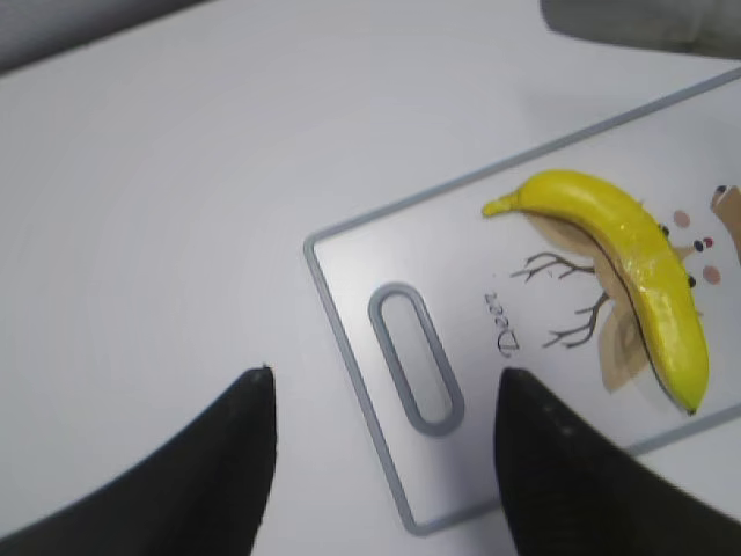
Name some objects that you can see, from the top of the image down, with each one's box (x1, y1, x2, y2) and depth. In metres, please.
white cutting board: [306, 71, 741, 534], 0.396 m
yellow banana: [483, 170, 709, 414], 0.356 m

